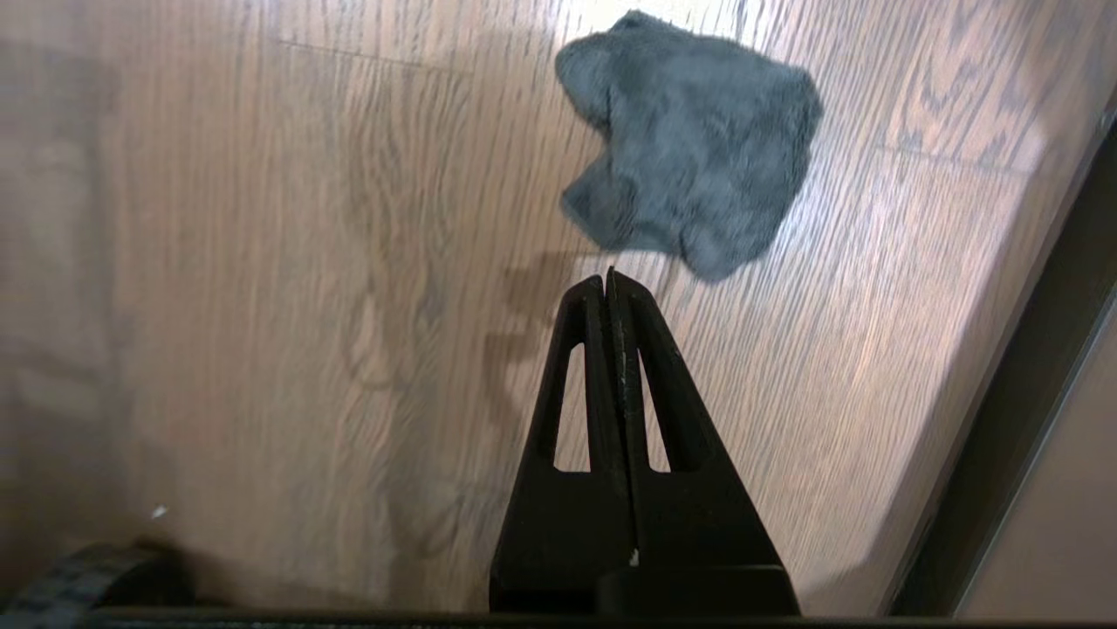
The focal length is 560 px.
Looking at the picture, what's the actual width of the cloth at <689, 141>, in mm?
roughly 137mm

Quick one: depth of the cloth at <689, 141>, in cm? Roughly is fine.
29cm from the camera.

